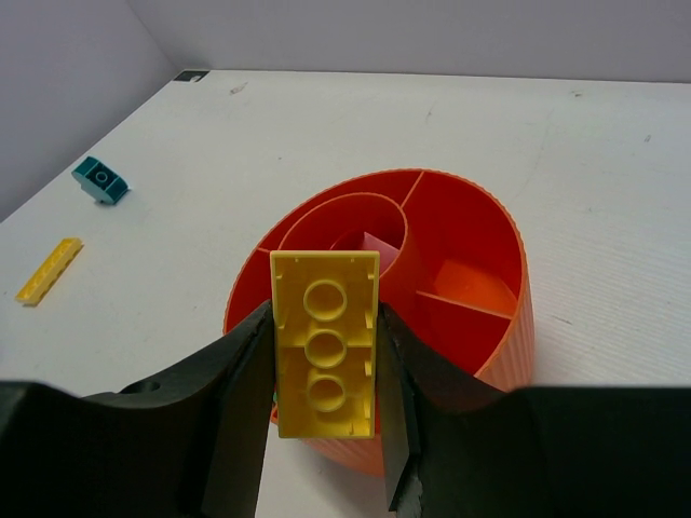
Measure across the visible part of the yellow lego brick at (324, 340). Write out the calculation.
Real size ≈ 6.0 cm
Edges: (324, 251), (324, 437)
Size in pixels = 437 − 251 = 186 px
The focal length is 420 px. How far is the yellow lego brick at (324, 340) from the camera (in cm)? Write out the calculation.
Depth = focal length × real size / size in pixels = 420 × 6.0 / 186 = 13.5 cm
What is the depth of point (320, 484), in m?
0.242
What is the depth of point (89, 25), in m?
0.767
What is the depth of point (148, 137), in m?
0.703
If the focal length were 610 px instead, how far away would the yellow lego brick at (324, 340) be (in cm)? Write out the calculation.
Depth = focal length × real size / size in pixels = 610 × 6.0 / 186 = 19.7 cm
